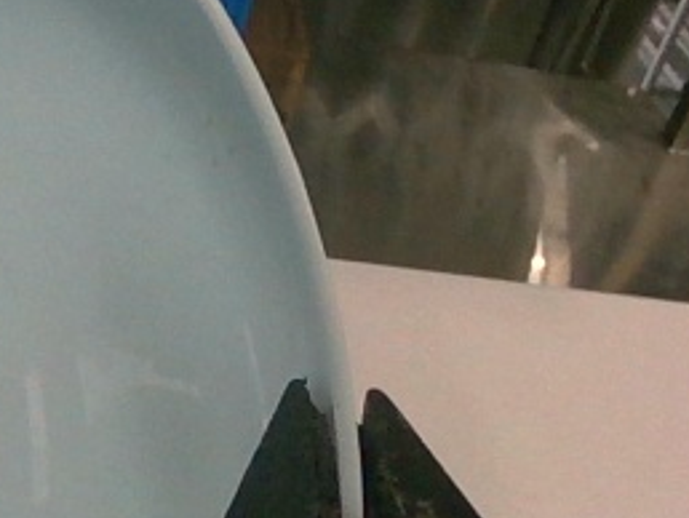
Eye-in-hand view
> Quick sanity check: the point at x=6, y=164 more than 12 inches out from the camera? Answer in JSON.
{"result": false}
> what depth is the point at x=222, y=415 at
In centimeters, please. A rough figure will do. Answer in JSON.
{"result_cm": 11}
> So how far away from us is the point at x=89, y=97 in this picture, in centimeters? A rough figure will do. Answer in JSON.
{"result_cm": 12}
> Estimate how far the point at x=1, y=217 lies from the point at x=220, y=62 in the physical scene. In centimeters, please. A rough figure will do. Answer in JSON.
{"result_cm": 4}
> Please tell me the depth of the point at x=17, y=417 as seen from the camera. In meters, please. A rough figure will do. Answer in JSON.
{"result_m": 0.12}
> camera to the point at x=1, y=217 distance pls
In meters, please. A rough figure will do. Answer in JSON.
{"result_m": 0.12}
